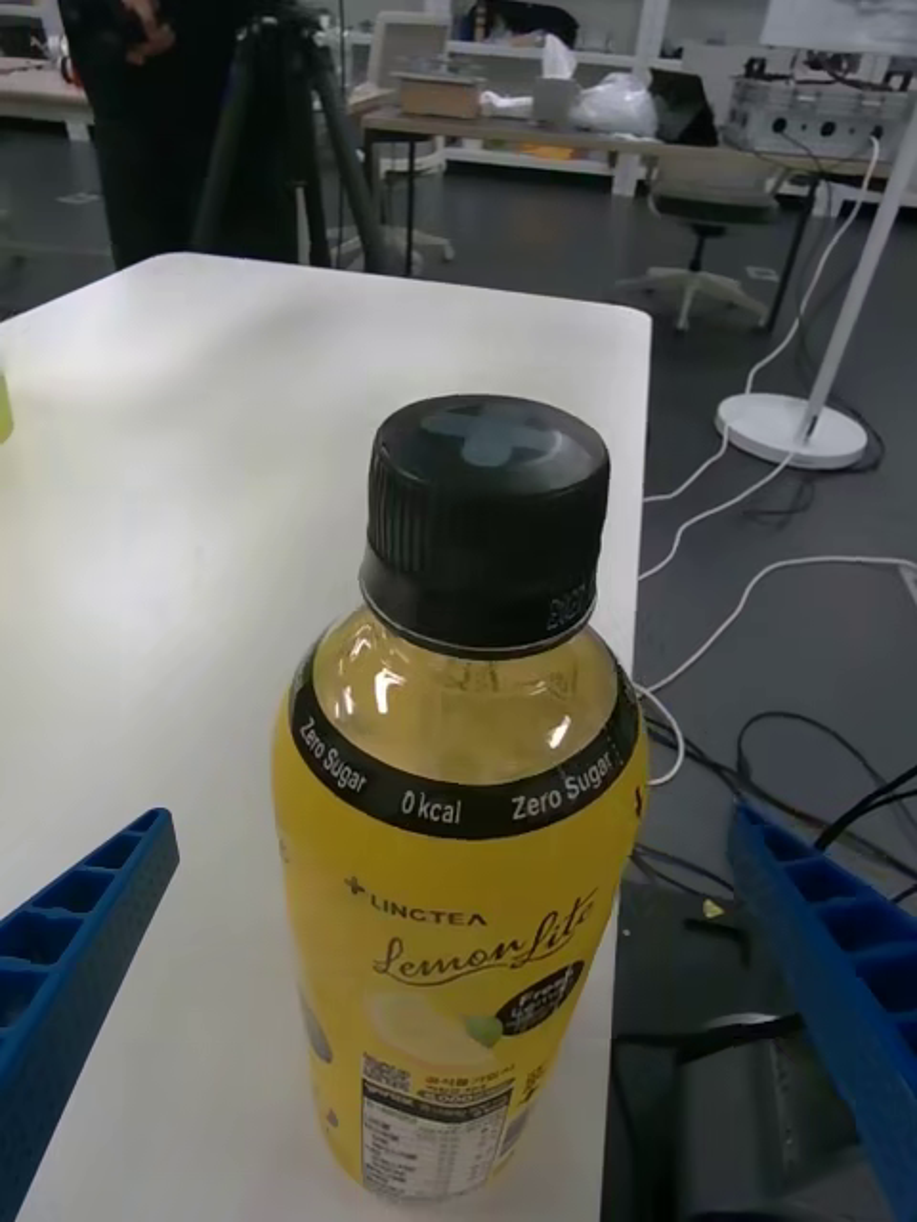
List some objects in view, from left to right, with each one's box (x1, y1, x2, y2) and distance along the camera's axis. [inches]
- black tripod: [193, 0, 388, 273]; 49.7 in
- yellow plastic bottle: [273, 395, 646, 1201]; 3.9 in
- office chair: [340, 11, 455, 273]; 108.7 in
- tissue box: [397, 73, 483, 118]; 93.7 in
- white plastic bag: [571, 73, 657, 139]; 91.6 in
- office chair: [617, 149, 781, 332]; 107.2 in
- white cable: [640, 556, 917, 697]; 57.0 in
- white round stand base: [716, 393, 869, 470]; 90.5 in

